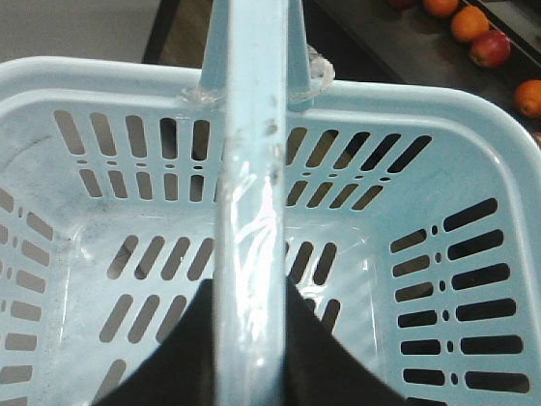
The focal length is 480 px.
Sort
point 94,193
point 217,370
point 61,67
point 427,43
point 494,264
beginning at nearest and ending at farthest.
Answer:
point 217,370 → point 61,67 → point 494,264 → point 94,193 → point 427,43

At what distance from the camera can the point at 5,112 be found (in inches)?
7.88

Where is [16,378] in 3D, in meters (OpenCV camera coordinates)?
(-0.143, 0.099, 0.266)

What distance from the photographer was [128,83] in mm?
209

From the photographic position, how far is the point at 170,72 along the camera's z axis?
0.209m

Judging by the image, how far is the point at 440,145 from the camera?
0.247 metres

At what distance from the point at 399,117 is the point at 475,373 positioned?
136 millimetres

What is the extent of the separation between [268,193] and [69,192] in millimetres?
222

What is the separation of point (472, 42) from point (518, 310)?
4.252ft

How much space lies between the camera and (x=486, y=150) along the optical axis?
9.26 inches

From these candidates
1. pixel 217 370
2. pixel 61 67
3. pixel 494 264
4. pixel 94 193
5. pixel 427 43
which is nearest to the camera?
pixel 217 370

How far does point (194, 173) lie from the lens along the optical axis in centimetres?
29.3

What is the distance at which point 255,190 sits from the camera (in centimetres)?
9.9

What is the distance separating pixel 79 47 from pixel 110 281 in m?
1.585

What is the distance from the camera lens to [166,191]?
1.064ft

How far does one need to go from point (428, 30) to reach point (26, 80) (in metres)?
1.314

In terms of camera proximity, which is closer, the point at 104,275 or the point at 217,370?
the point at 217,370

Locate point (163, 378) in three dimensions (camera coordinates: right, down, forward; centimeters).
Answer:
(-1.6, 2.7, 7.3)

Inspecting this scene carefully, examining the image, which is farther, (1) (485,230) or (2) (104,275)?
(2) (104,275)

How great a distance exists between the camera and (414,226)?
302 mm

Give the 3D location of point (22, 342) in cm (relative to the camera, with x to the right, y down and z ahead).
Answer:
(-14.3, 8.1, 27.3)

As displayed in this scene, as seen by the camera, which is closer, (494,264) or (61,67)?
(61,67)

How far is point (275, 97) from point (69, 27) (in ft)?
6.116
